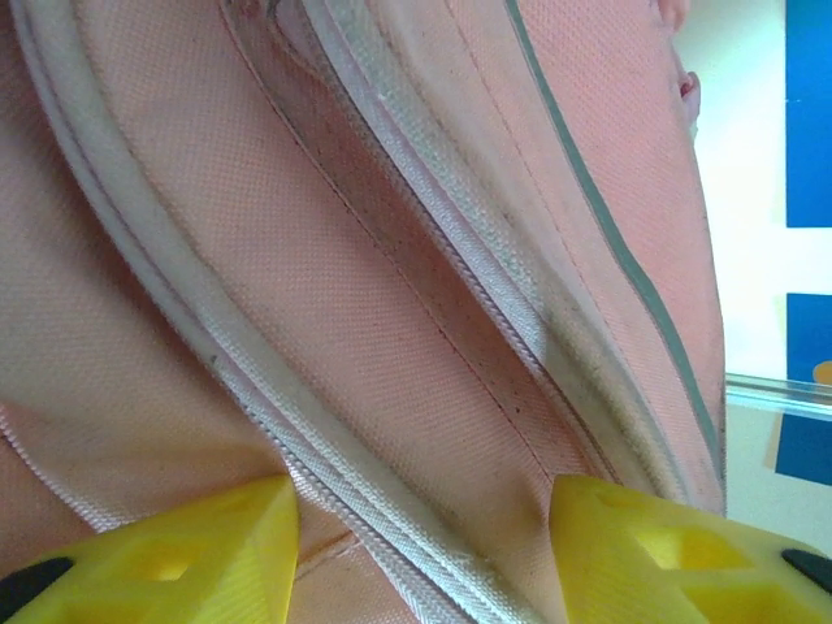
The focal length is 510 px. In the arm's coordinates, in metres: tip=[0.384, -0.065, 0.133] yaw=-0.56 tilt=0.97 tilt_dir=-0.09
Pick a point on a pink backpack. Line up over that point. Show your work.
Pink backpack: pixel (373, 250)
Spot straight below the gripper: (426, 498)
Offset right in the picture ≈ -0.007 m
Offset up in the picture ≈ 0.045 m
Picture right, in the arm's axes = (cos(yaw), sin(yaw)) = (cos(-0.56), sin(-0.56)) = (0.847, -0.531)
Picture up, in the arm's axes = (-sin(yaw), cos(yaw)) = (0.531, 0.847)
Move = offset right × picture right + offset up × picture up = -0.007 × (0.847, -0.531) + 0.045 × (0.531, 0.847) = (0.018, 0.042) m
New position = tip + move = (0.384, -0.065) + (0.018, 0.042) = (0.402, -0.023) m
Distance to move = √(0.018² + 0.042²) = 0.046 m
Lined up before the move (within 0.02 m)? 0.046 ≥ 0.02, so no
